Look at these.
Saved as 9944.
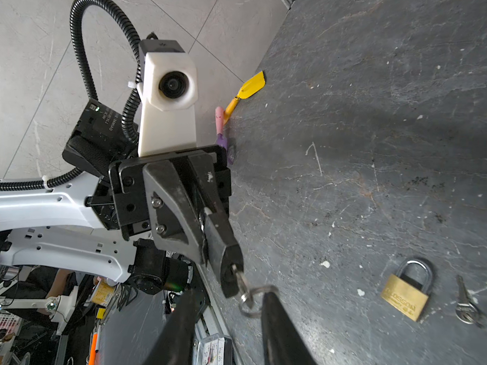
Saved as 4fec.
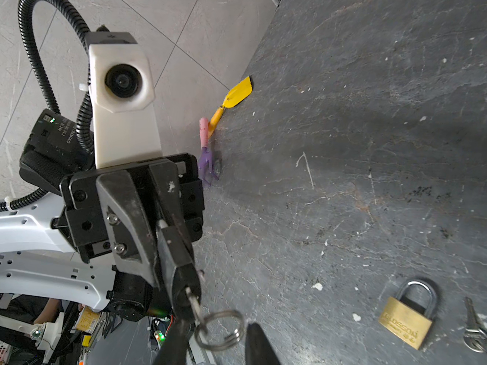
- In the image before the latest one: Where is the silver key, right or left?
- Right
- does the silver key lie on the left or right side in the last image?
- Right
